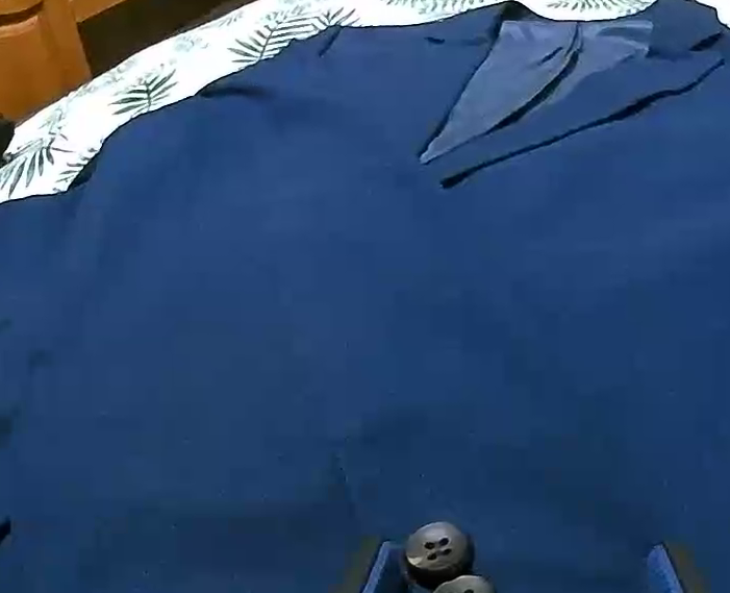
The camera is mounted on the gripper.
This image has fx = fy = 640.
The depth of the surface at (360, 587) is 9.4 centimeters.
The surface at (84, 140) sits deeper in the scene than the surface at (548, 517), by 38.8 centimeters.
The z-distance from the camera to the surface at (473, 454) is 13.5 centimeters.
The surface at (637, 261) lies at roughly 17.7 centimeters from the camera.
